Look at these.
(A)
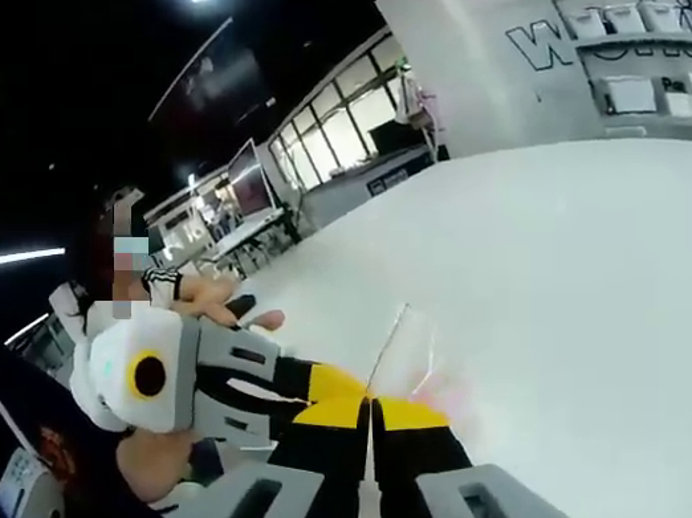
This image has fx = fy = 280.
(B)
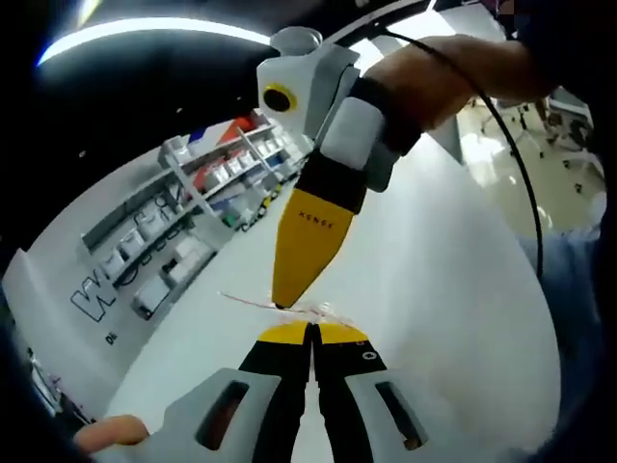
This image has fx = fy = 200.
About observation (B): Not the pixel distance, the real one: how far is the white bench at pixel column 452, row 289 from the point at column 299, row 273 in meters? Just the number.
0.13

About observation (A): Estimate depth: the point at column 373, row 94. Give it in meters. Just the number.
3.62

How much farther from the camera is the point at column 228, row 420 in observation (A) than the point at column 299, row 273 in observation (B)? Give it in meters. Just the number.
0.04

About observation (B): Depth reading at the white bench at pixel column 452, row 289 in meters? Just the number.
0.14

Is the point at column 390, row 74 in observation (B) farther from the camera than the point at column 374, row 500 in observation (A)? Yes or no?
No

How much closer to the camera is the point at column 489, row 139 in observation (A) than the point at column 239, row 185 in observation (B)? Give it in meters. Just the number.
1.11

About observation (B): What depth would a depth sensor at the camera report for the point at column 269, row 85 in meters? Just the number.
0.13

